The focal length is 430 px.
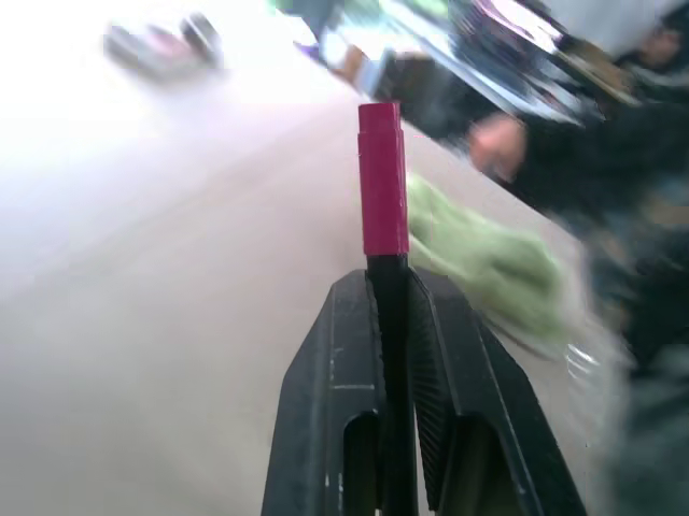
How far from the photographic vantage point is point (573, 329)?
437 millimetres

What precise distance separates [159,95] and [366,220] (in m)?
0.400

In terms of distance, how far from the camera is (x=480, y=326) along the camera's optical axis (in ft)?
0.236

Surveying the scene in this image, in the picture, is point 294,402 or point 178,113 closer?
point 294,402

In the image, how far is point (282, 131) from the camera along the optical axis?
0.469 metres

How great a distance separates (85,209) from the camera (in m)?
0.281

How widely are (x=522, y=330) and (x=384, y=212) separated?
0.343 m

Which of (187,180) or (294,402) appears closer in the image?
(294,402)

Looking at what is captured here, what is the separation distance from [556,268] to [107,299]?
401mm

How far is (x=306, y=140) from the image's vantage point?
47.9cm

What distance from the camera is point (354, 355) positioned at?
0.211 feet

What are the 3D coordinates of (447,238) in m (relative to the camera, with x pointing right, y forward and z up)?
(0.102, 0.423, 0.021)

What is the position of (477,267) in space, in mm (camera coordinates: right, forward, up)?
(120, 382, -7)

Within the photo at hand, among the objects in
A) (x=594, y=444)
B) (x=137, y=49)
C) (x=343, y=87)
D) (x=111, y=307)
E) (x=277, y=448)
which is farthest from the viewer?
(x=343, y=87)

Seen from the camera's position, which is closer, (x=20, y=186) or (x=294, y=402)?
(x=294, y=402)

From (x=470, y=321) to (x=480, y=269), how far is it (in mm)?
325

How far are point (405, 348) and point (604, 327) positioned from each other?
0.488 m

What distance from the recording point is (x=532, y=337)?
0.391 meters

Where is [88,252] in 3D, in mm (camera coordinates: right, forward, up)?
(-158, 260, 4)

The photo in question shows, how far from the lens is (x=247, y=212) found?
35.1 cm

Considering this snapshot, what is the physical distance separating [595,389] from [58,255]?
439 mm

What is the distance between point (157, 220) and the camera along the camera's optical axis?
30.2cm

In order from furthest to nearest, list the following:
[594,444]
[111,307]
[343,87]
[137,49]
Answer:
[343,87] > [137,49] > [594,444] > [111,307]
